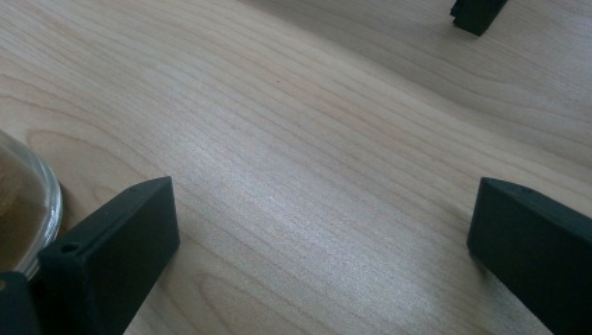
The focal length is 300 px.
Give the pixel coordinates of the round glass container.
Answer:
(23, 210)

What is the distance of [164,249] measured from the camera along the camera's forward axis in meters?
0.079

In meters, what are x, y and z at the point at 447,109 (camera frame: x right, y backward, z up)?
(0.063, -0.126, 0.024)

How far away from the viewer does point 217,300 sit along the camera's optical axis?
93mm

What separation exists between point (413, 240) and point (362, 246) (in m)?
0.018

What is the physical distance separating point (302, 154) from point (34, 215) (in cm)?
8.6

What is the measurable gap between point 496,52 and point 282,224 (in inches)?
5.09

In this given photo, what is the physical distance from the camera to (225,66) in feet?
0.455

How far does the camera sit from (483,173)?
11.2 cm

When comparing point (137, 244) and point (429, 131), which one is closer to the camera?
point (137, 244)

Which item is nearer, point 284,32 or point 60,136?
point 60,136

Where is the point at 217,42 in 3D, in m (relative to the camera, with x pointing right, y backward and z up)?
(-0.038, -0.146, 0.060)

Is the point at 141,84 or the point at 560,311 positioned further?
the point at 141,84

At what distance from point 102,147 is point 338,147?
0.093 m

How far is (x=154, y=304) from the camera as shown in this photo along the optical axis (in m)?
0.093

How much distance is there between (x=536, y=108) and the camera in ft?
0.416

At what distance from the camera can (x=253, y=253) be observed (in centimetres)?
10.0

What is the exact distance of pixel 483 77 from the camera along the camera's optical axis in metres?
0.135
